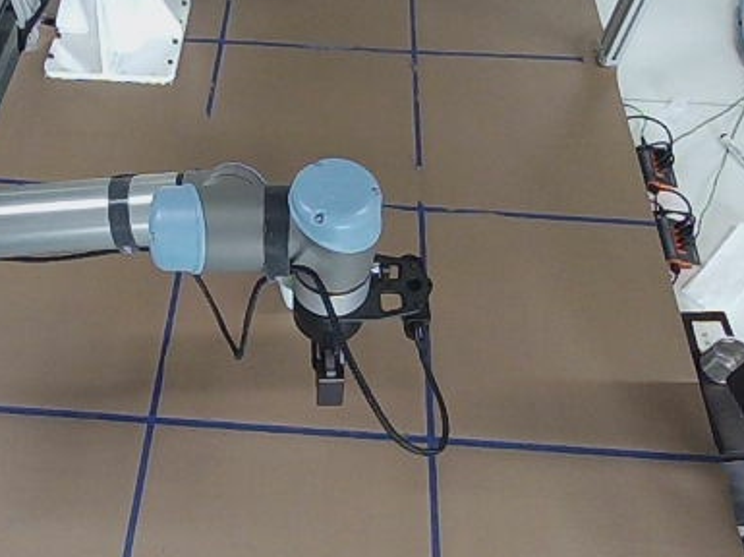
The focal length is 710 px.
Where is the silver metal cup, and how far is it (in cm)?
(719, 358), 108.4 cm
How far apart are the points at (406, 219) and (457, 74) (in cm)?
37.7
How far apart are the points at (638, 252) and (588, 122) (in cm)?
29.1
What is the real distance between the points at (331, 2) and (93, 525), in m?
1.134
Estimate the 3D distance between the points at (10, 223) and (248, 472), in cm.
48.7
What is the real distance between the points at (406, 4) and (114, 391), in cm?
101.8
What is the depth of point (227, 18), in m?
1.514
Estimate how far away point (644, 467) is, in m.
0.984
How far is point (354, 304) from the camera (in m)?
0.667
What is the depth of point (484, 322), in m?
1.115
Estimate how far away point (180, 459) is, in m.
0.990
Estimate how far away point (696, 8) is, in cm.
170.5
